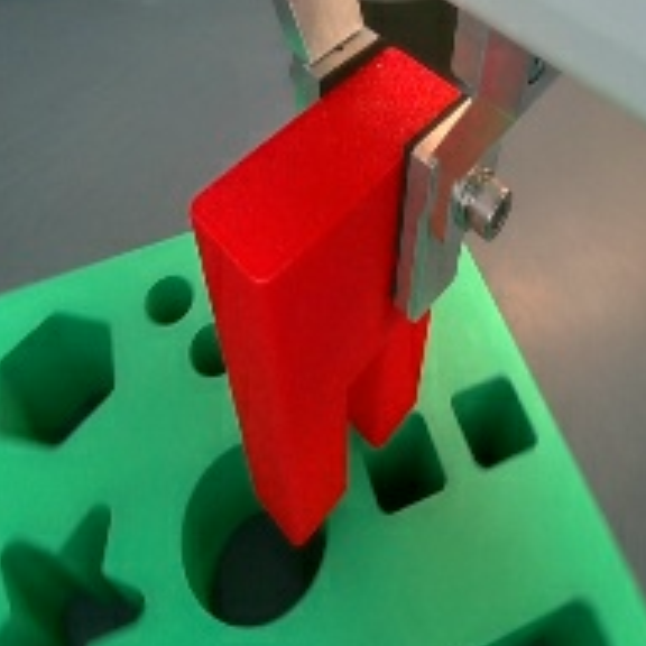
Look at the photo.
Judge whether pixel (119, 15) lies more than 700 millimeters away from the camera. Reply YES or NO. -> NO
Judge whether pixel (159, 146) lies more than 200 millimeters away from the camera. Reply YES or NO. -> YES
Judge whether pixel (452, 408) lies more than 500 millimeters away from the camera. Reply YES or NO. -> NO
